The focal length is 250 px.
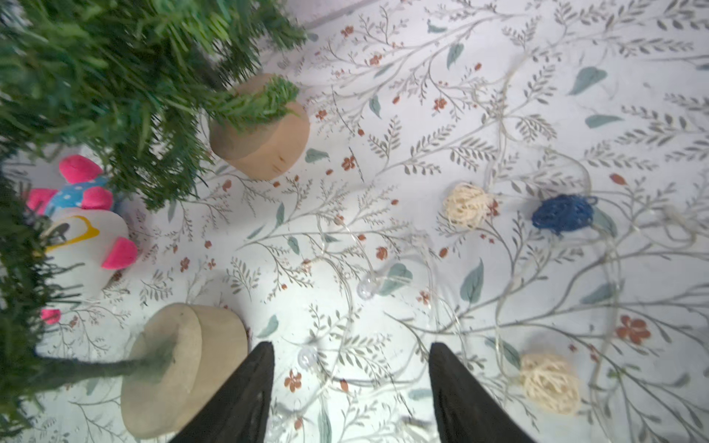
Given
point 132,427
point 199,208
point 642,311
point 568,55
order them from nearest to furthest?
point 642,311, point 132,427, point 568,55, point 199,208

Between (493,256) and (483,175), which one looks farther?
(483,175)

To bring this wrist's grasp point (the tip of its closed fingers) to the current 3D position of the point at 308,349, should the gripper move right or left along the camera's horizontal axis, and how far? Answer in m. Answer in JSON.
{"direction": "left", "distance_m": 0.039}

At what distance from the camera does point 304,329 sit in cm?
23.0

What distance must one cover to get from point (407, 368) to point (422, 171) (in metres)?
0.16

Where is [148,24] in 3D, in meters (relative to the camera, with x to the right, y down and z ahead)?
(-0.112, -0.099, 0.136)

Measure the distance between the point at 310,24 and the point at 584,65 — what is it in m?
0.35

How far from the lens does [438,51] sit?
275 mm

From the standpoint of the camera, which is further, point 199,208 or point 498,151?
point 199,208

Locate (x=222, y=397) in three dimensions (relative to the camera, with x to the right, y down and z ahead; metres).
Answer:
(-0.035, 0.046, 0.068)

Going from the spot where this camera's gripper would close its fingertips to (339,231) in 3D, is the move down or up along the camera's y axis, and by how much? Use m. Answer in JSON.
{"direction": "up", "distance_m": 0.037}

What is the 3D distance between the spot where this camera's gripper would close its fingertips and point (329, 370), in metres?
0.14

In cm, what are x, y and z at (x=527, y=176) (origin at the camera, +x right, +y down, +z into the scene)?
(14.5, -3.1, 20.3)

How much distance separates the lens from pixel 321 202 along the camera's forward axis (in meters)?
0.27

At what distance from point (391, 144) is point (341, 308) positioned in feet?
0.53

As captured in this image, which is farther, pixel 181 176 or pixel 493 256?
pixel 181 176

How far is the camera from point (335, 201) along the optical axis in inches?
10.28

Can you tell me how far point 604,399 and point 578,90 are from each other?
21.6cm

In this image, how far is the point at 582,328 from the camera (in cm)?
16.4

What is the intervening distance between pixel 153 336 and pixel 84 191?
0.29m

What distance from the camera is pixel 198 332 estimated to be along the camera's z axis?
20.6 cm

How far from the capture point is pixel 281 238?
27.0 cm

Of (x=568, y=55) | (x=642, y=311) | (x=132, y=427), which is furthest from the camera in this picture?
(x=568, y=55)

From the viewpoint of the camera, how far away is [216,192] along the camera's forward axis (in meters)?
0.33

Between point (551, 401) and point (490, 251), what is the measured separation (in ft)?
0.30

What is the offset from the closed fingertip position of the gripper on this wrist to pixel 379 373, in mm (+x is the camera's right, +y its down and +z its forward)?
(21, 66, 102)

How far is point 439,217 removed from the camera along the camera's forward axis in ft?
0.72
